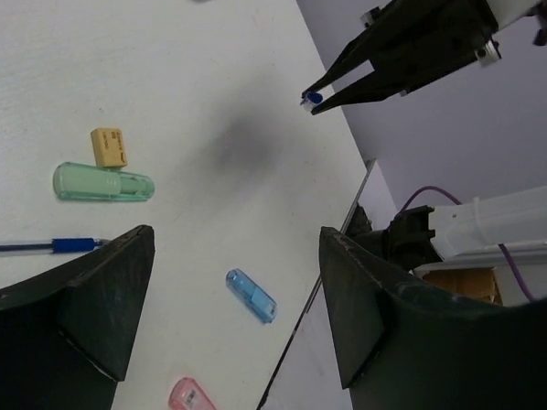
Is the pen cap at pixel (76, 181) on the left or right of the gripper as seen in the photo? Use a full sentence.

Horizontally, the pen cap at pixel (76, 181) is offset from the gripper to the left.

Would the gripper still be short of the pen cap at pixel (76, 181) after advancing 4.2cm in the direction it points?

yes

